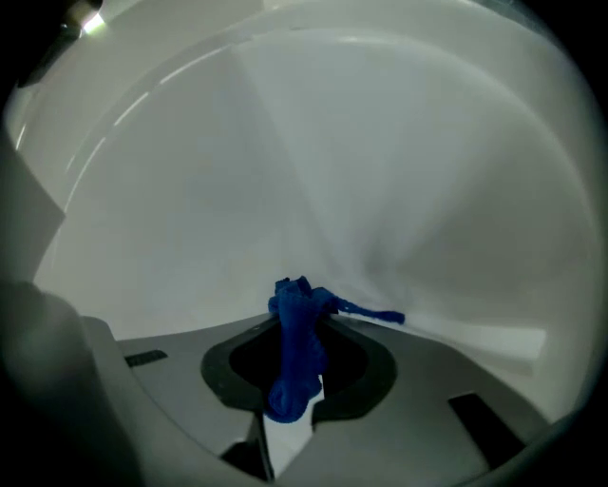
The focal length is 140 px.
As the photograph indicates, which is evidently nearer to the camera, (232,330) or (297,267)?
(232,330)

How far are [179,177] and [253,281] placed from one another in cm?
18.9

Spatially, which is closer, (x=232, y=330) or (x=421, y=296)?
(x=232, y=330)

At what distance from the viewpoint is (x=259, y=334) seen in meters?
0.066

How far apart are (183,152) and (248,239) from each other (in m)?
0.185

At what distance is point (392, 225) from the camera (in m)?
0.140

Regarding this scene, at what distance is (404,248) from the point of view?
13.4 centimetres

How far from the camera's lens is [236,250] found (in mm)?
164

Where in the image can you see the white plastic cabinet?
[313,163]

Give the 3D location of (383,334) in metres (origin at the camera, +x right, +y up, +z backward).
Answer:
(0.042, -0.049, -0.062)

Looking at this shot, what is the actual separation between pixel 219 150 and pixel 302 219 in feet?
0.557

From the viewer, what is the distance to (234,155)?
0.604 ft

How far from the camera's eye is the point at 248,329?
0.232 feet

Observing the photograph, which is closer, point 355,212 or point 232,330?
point 232,330

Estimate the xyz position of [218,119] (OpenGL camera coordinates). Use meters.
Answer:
(-0.143, 0.208, -0.177)

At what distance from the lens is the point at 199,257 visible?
156 millimetres

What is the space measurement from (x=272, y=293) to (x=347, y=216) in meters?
0.124

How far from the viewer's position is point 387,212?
0.467 feet
